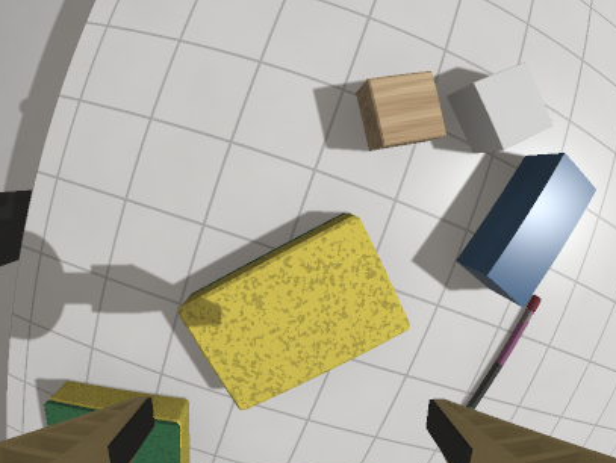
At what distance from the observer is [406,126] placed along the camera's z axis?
0.701 ft

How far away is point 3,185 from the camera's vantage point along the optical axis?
856mm

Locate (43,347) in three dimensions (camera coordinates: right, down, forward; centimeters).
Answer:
(-19.2, 8.0, 25.0)

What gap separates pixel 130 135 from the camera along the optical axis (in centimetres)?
24.0

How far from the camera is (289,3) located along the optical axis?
0.24 m

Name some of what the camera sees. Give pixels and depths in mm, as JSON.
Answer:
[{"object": "cube", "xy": [500, 109], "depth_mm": 212}, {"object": "block", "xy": [400, 111], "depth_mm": 213}, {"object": "sponge", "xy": [295, 312], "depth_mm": 225}, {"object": "pencil", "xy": [504, 351], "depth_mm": 266}]

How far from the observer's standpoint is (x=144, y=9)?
0.23 meters

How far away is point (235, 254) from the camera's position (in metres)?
0.25

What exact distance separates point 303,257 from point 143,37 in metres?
0.17

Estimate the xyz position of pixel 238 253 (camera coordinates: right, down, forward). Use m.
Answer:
(-0.043, 0.013, 0.253)

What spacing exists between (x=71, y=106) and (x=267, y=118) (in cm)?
12.9

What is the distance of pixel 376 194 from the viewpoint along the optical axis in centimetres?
25.4

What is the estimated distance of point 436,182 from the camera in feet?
0.84
